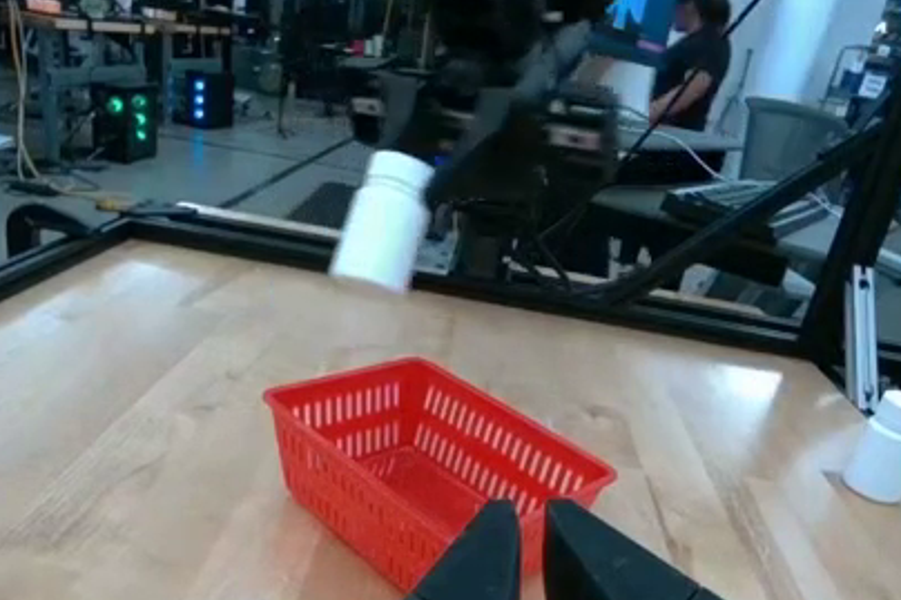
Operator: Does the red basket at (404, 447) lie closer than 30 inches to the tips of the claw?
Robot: yes
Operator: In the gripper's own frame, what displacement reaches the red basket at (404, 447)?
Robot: left: 1.8 inches / down: 5.0 inches / forward: 12.3 inches
